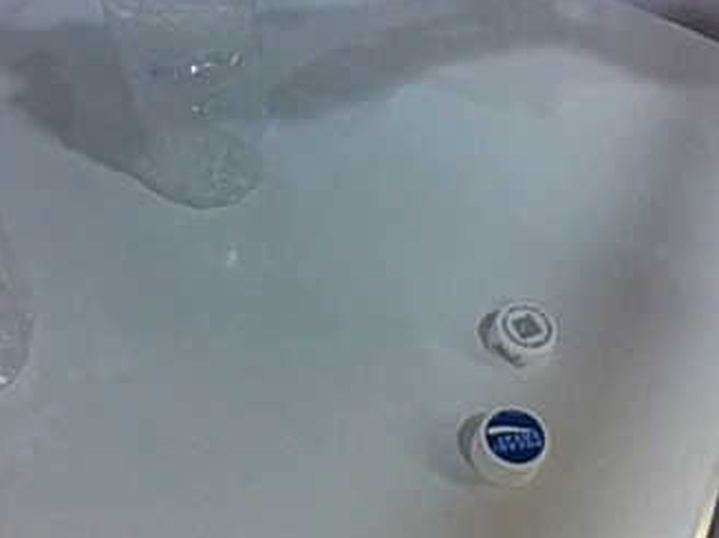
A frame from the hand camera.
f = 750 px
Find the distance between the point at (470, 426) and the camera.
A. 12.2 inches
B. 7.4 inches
A.
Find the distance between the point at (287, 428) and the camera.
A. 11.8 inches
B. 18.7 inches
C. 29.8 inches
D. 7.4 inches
A.
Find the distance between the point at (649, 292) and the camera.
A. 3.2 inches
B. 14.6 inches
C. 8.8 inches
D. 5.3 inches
B.
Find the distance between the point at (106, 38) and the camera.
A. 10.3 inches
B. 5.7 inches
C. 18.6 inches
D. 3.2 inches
C.
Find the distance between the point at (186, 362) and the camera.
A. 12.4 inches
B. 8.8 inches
A.
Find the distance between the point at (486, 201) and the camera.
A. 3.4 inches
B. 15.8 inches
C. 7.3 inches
B.
